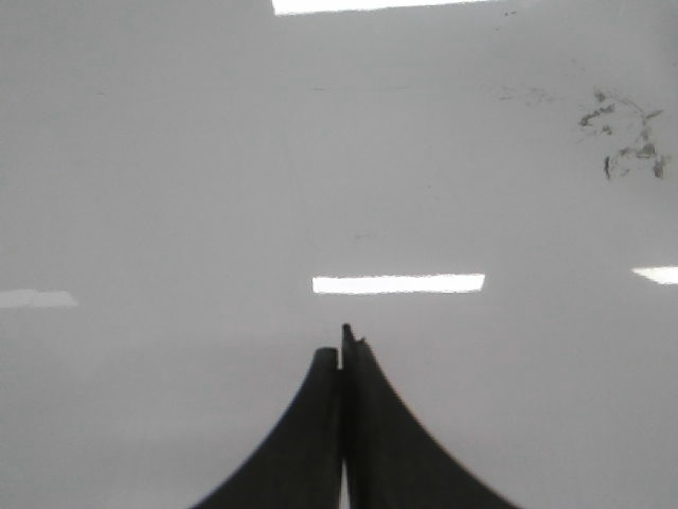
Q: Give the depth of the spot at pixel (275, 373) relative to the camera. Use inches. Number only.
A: 12.5
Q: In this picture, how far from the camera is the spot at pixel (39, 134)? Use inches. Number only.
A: 13.6
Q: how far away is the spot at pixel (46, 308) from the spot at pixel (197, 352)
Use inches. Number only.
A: 3.9
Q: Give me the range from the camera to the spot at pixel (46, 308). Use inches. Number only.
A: 12.9
